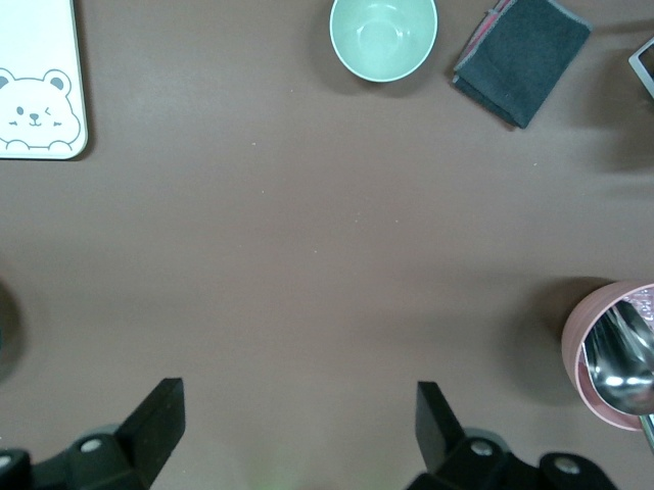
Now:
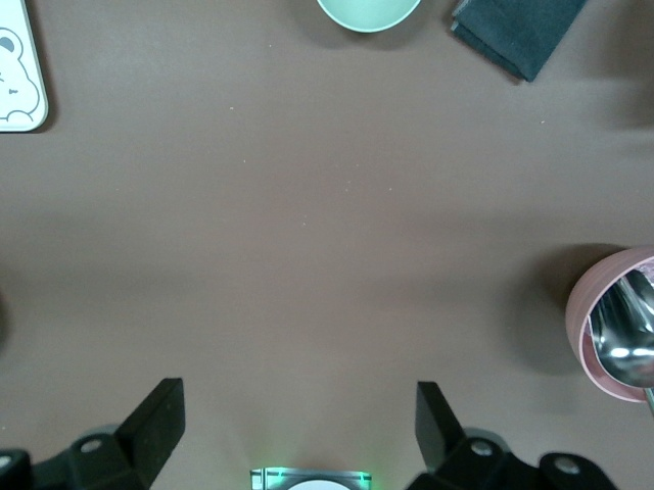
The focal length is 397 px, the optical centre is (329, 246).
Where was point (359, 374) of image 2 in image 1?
[363, 400]
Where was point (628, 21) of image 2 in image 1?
[607, 81]
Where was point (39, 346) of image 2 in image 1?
[52, 364]
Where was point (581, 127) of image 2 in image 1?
[570, 169]
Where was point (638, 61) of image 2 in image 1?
[617, 114]
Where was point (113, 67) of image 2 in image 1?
[150, 105]
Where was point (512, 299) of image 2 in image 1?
[510, 329]
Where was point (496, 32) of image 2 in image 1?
[492, 85]
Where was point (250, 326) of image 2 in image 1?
[259, 349]
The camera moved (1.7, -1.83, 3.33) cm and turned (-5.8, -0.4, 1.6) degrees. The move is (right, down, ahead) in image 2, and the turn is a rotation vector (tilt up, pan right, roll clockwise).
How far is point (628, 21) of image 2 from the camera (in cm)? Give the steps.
Same point in image 1: (607, 81)
Lens distortion: small
With the camera's turn undone = (607, 81) rotated by (5.8, 0.4, -1.6) degrees = (620, 22)
Shift in x = 620 - 628 = -8 px, too small to triangulate
Depth ~ 43.3 cm
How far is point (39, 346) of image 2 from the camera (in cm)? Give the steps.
Same point in image 1: (52, 364)
Lens distortion: small
With the camera's turn undone = (52, 364) rotated by (5.8, 0.4, -1.6) degrees = (66, 328)
Shift in x = 66 - 39 = 27 px
Pixels from centre = 66 - 329 = -263 px
Depth = (focal length * move right - pixels from centre * move ahead) / shift = (397 * 1.7 - (-263) * 3.33) / 27 = (674.9 - (-875.79)) / 27 = 1550.69 / 27 = 57.4 cm
